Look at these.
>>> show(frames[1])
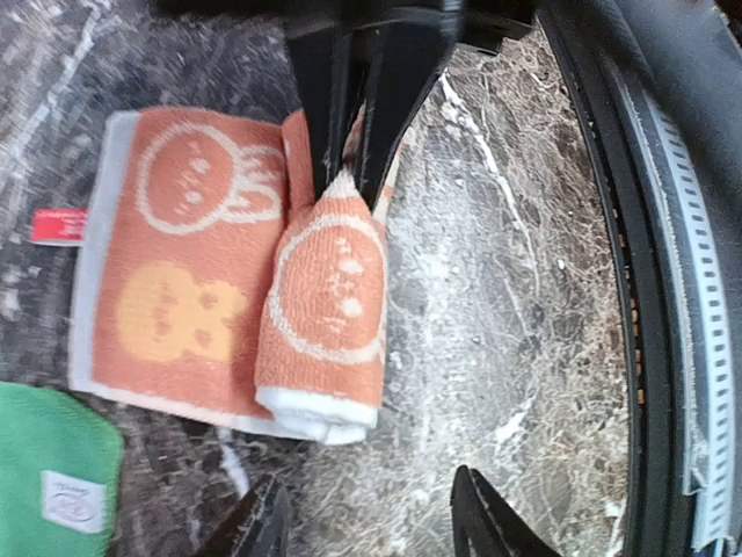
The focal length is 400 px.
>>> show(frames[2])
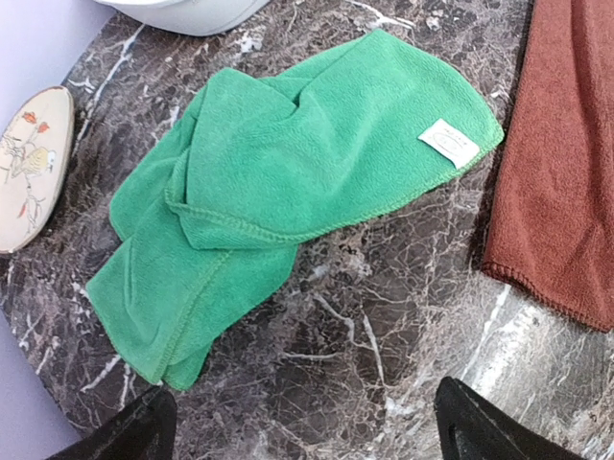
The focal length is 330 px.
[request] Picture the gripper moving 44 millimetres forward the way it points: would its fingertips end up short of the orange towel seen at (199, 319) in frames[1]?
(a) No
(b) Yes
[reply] (b)
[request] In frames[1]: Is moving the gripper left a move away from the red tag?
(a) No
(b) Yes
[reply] (a)
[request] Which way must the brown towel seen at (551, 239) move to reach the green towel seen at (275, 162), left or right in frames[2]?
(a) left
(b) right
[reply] (a)
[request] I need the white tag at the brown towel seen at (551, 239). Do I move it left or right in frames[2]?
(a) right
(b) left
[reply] (a)
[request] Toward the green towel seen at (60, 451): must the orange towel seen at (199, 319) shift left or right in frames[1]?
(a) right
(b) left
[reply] (b)
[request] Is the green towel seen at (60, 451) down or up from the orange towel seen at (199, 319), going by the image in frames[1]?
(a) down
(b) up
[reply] (a)
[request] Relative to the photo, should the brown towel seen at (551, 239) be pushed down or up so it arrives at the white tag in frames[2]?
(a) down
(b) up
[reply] (b)
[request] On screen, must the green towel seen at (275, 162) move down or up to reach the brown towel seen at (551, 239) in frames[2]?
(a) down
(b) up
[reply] (a)
